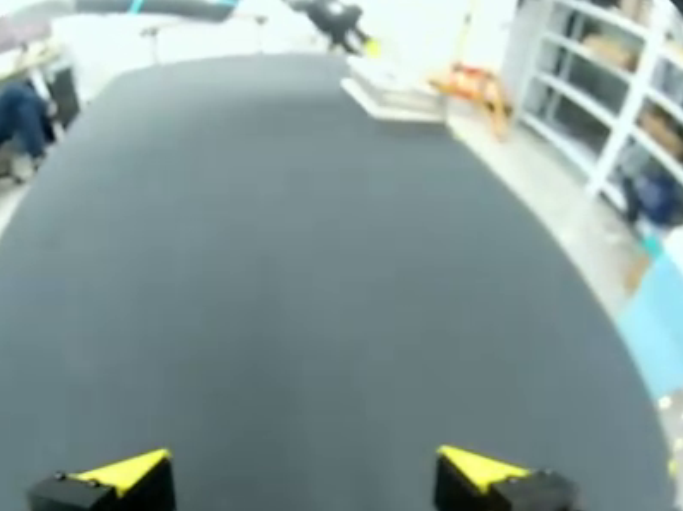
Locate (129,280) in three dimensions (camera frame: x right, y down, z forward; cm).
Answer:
(-18.1, 1.6, 27.7)

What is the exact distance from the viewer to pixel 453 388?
248mm

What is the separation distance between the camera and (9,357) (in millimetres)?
200

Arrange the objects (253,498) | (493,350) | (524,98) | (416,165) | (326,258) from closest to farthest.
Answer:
(253,498), (493,350), (326,258), (416,165), (524,98)

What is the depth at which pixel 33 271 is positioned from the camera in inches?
10.59

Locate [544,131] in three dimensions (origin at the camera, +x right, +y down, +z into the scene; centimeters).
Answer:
(188.3, -122.3, 289.3)

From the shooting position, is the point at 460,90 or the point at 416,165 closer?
the point at 416,165

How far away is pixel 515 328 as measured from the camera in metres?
0.301

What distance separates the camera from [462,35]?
2.608 meters

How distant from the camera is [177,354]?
23.4cm

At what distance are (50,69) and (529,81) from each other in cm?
391.4

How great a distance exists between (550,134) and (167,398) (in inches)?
139.58

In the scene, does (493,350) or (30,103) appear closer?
(493,350)

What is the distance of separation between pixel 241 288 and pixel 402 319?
13.2cm

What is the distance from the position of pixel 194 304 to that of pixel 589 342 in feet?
1.231

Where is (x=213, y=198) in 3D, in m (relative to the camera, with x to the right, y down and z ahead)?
(-0.134, -0.065, 0.372)

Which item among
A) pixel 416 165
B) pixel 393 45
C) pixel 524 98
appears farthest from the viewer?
pixel 524 98

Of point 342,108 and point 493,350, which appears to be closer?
point 493,350

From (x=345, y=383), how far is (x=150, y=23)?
2601 millimetres

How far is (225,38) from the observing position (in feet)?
7.614

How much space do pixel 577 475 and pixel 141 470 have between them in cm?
29.5

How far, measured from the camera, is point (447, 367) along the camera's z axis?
0.260 meters

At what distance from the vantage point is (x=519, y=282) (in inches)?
13.66
